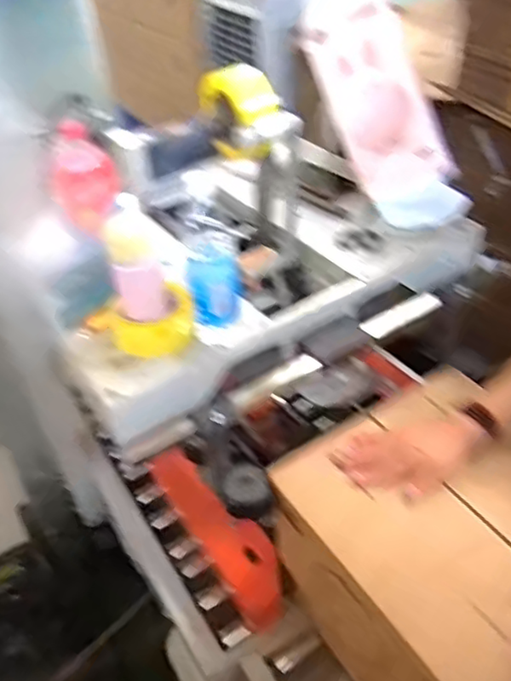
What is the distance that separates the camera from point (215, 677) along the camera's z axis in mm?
970

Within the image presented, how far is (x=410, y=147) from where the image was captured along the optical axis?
1048 millimetres

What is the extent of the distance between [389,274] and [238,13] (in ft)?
4.667

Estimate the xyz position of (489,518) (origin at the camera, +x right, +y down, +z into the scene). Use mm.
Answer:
(292, 223, 802)

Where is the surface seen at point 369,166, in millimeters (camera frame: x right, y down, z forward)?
(193, -296, 1076)

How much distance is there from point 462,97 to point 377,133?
0.523 m

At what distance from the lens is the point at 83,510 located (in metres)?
1.265

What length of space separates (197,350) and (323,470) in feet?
0.781

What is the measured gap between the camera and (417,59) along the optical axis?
58.70 inches

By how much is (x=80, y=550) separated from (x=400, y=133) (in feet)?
3.840

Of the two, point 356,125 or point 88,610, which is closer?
point 356,125

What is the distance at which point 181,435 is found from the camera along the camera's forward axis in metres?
0.821

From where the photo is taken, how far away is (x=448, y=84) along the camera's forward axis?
1461mm

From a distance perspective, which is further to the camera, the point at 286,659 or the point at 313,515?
the point at 286,659

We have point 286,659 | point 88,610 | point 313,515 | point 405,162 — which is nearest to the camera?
point 313,515

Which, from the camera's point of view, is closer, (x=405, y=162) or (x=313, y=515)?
(x=313, y=515)

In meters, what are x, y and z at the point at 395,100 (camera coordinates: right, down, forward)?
(0.230, -0.395, 1.041)

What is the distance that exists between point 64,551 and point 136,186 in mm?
878

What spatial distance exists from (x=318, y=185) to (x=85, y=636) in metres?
1.121

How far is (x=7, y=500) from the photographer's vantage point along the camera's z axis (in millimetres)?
1142

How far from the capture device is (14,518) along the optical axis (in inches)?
44.08

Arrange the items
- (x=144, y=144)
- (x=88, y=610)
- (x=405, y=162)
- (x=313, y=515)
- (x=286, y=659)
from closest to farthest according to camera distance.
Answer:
(x=313, y=515) → (x=286, y=659) → (x=405, y=162) → (x=144, y=144) → (x=88, y=610)

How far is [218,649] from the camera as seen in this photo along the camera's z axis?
988mm
